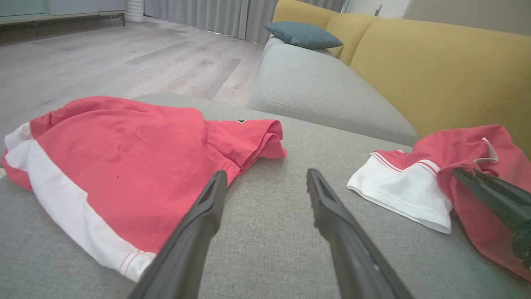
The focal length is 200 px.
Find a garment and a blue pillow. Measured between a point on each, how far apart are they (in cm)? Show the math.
Garment: pixel (456, 145), depth ≈ 28.1 cm
Blue pillow: pixel (303, 35), depth ≈ 147.2 cm
Difference in the image plane ≈ 89.2 cm
Depth difference = 147.2 − 28.1 = 119.1 cm
Straight-line distance = √(difference in the image plane² + depth difference²) = √(89.2² + 119.1²) = 148.8 cm
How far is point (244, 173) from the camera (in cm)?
24.9
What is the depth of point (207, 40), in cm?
264.9
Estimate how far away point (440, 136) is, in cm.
31.6
